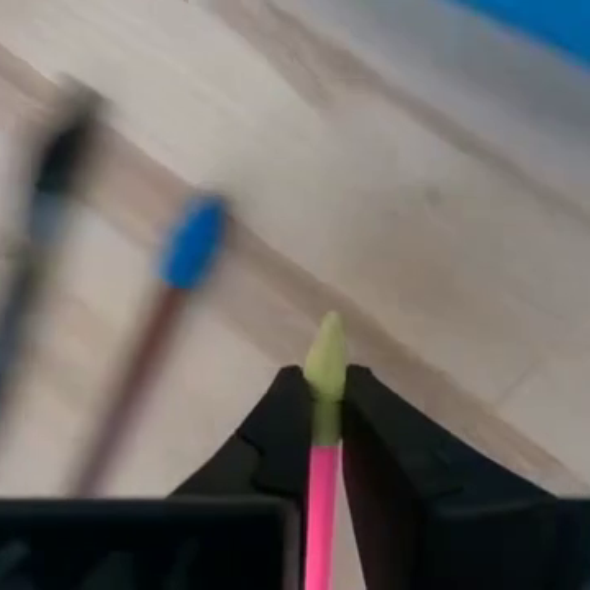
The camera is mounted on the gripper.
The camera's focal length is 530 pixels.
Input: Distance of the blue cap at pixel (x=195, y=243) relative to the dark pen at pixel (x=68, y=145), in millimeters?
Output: 46 mm.
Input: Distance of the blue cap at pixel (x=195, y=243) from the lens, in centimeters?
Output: 13 cm.
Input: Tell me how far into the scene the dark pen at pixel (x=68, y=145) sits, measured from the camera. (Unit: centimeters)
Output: 14 cm.
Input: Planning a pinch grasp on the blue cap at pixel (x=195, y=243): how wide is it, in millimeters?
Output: 12 mm.
